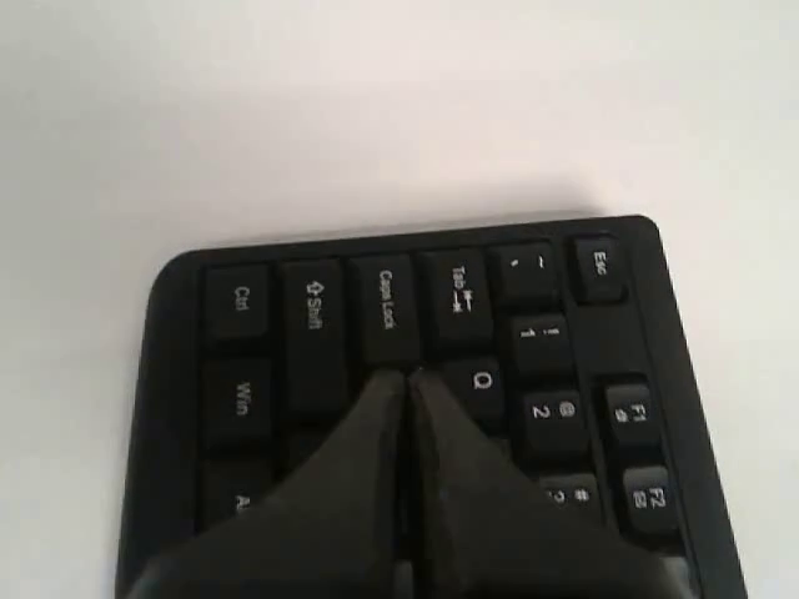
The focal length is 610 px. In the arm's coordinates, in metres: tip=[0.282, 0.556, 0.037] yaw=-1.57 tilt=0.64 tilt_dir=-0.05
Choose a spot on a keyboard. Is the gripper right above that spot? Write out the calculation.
Keyboard: at (544, 321)
Going straight down, the gripper lands at: (394, 447)
Offset right in the picture ≈ 0.037 m
Offset up in the picture ≈ 0.032 m
Picture right, in the arm's axes = (cos(yaw), sin(yaw)) = (cos(-1.57), sin(-1.57)) = (0.001, -1.000)
Picture up, in the arm's axes = (-sin(yaw), cos(yaw)) = (1.000, 0.001)
Move = offset right × picture right + offset up × picture up = 0.037 × (0.001, -1.000) + 0.032 × (1.000, 0.001) = (0.032, -0.037) m
New position = tip + move = (0.282, 0.556) + (0.032, -0.037) = (0.314, 0.519) m
Distance to move = √(0.032² + (-0.037)²) = 0.049 m
Lined up (within 0.02 m)? 0.049 ≥ 0.02, so no
